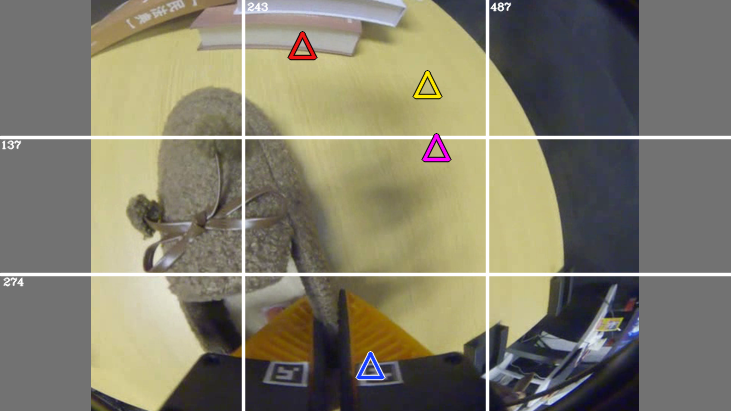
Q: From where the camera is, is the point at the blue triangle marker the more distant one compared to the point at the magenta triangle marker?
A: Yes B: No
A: B
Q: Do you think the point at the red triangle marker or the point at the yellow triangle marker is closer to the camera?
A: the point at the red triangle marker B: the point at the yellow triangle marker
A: A
